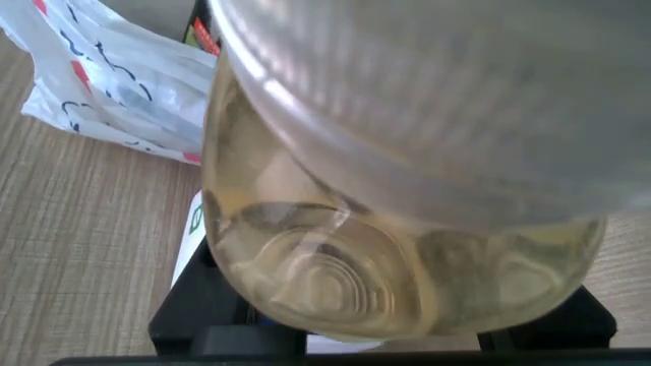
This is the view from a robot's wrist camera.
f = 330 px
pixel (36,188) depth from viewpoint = 16 cm
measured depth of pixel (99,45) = 17 cm
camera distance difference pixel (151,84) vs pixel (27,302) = 4 cm
